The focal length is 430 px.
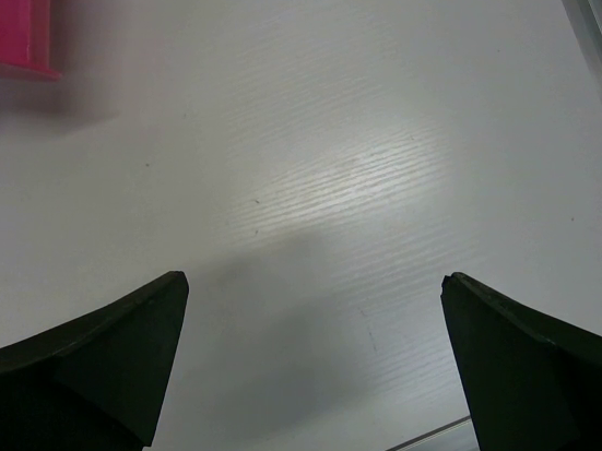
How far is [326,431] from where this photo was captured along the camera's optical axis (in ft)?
0.94

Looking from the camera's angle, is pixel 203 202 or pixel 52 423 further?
pixel 203 202

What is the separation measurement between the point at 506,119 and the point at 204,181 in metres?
0.21

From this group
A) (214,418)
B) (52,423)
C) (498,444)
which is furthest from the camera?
(214,418)

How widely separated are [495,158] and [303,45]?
15.4cm

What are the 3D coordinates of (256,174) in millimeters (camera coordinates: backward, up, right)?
(-290, 34, -30)

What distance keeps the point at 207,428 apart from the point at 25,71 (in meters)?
0.23

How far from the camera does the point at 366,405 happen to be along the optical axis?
288 mm

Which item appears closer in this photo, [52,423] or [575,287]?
[52,423]

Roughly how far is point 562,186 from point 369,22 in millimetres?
176

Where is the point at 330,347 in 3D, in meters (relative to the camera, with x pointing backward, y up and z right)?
(-0.289, -0.082, 0.020)

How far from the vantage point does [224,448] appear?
28.8 centimetres

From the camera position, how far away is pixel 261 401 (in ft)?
0.95

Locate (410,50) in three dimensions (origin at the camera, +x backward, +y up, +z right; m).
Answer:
(-0.291, 0.121, 0.076)

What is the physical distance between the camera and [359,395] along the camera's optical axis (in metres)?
0.29

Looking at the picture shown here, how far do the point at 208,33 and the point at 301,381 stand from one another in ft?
0.80

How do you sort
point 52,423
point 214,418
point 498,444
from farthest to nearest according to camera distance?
point 214,418
point 498,444
point 52,423

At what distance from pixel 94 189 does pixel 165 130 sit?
6.1cm

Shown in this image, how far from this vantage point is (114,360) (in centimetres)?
9.9

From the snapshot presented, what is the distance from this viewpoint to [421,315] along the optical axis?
289 millimetres

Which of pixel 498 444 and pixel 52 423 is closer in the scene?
pixel 52 423

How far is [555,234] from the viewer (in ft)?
0.95

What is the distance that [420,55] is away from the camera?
291 millimetres
